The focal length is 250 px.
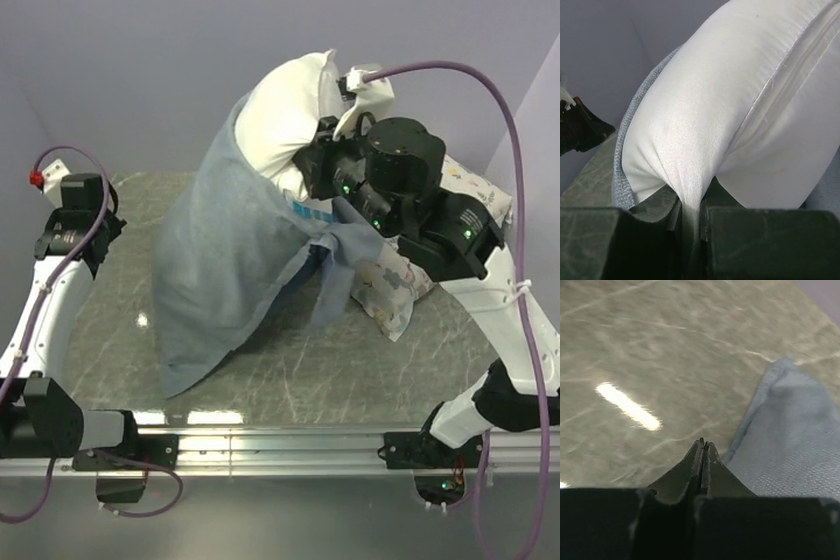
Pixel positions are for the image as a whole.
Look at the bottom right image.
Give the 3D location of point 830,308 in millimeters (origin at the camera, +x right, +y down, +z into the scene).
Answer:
(241, -206, 445)

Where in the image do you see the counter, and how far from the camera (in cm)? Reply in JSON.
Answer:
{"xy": [639, 344], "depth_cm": 36.8}

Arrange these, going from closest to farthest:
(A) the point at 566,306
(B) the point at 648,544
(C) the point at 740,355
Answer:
(B) the point at 648,544 → (A) the point at 566,306 → (C) the point at 740,355

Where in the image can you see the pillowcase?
(813, 453)

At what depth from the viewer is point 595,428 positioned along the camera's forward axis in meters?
0.346

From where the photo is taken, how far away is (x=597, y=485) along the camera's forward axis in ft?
1.127

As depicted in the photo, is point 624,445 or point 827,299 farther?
point 827,299

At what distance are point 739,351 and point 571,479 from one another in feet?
1.004

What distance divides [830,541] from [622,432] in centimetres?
34.8

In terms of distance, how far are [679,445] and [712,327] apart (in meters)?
0.192

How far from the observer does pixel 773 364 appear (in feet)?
1.384

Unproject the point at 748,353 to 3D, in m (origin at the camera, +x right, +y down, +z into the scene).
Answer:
(0.081, -0.109, 0.412)

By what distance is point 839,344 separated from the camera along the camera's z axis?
0.463 metres

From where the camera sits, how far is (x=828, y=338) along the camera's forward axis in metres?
0.457

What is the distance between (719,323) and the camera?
15.81 inches

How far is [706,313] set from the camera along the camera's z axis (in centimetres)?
39.7

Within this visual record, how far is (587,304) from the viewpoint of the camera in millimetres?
353

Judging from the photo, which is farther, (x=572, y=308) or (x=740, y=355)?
(x=740, y=355)

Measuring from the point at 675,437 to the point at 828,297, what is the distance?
36.5cm
